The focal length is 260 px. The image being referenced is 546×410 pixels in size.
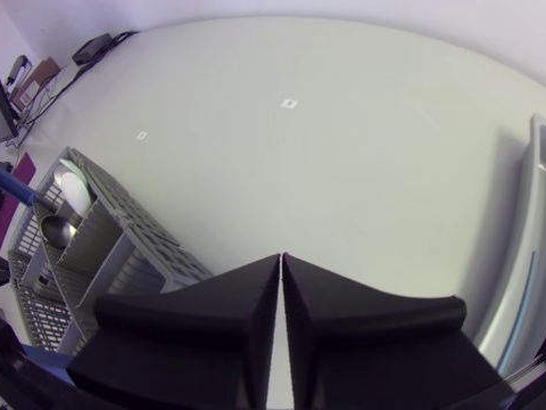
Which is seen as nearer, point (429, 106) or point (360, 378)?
point (360, 378)

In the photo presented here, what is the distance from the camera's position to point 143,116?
1.267ft

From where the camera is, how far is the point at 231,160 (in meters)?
0.29

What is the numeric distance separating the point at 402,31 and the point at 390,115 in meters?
0.24

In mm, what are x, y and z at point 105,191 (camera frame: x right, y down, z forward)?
(-130, -8, 170)

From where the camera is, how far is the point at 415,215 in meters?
0.22

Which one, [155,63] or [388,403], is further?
[155,63]

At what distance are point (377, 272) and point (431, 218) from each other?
7.5cm

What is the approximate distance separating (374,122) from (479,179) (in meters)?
0.14

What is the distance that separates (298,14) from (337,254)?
500mm

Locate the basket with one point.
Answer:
[101,251]

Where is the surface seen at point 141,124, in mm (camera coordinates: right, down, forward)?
(-221, -131, 377)

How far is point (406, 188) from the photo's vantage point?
0.752 feet

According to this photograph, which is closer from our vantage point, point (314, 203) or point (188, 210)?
point (314, 203)

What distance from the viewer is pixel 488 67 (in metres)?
0.27

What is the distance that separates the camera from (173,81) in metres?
0.41

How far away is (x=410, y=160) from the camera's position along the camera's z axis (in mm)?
241

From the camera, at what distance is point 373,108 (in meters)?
0.28
